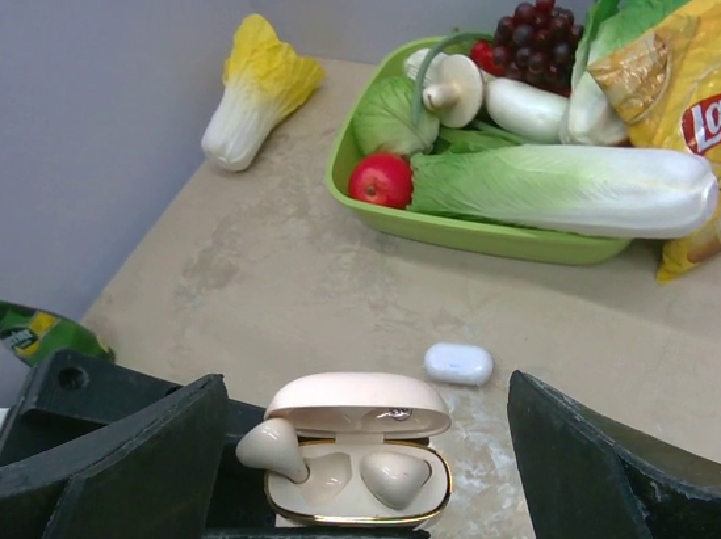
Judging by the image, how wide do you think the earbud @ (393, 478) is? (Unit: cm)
about 1.7 cm
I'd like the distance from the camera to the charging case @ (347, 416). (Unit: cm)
about 14.3 cm
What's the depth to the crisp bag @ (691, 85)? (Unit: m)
about 0.420 m
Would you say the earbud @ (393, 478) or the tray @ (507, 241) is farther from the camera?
the tray
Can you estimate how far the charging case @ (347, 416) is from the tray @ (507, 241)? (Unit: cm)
about 41.2 cm
